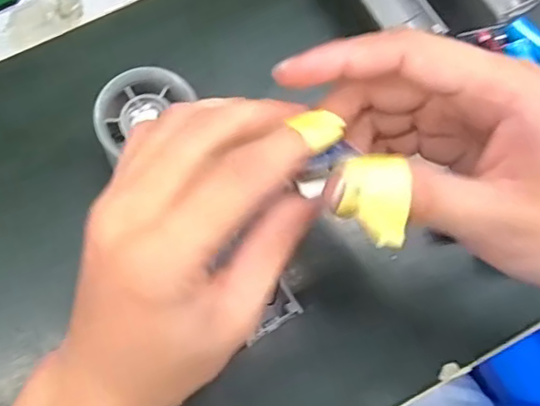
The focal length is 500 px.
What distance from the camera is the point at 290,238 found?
0.19m

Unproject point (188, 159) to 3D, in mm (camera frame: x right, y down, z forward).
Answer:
(-28, -15, 166)

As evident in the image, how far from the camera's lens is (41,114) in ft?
1.04

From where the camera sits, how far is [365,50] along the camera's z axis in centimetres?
18.4

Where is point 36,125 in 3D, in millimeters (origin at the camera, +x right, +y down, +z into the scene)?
(-159, -53, 315)

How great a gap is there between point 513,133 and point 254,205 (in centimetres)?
9.0

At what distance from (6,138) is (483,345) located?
32.3cm

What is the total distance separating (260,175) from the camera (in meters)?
0.17

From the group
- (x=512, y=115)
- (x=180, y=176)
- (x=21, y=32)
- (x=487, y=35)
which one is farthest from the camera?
(x=487, y=35)

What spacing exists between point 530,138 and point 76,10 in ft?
0.94

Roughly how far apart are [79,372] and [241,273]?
71 mm

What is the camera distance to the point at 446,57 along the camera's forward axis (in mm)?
182

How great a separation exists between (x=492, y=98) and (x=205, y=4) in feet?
0.76

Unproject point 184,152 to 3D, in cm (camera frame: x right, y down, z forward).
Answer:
(-2.9, -1.7, 16.7)

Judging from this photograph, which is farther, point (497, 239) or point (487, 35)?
point (487, 35)

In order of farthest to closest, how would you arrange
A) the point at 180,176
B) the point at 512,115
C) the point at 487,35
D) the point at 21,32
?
the point at 487,35 > the point at 21,32 > the point at 512,115 > the point at 180,176

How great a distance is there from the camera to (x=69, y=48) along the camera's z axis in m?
0.32

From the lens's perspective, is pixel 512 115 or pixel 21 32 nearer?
pixel 512 115

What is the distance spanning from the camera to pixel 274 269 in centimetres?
18.7

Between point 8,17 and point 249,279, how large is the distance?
272mm

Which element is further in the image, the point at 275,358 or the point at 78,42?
the point at 275,358

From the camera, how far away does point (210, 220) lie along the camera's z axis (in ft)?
0.52

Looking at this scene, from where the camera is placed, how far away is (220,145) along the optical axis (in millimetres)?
169
